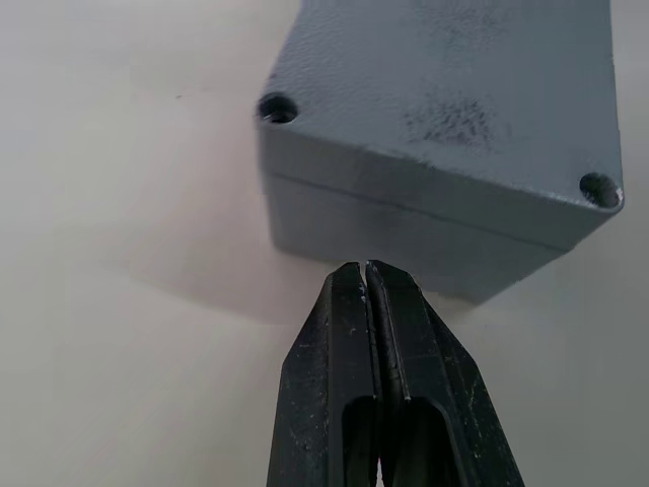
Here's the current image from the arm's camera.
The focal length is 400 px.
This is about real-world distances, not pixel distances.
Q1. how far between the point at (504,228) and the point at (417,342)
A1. 4.0 cm.

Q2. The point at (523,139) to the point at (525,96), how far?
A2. 1.3 cm.

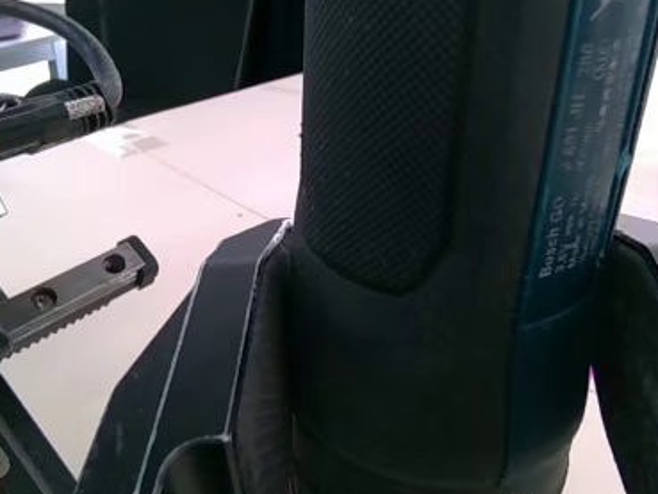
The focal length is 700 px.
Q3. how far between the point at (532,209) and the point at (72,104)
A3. 9.5 cm.

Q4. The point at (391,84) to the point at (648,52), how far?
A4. 2.4 cm.

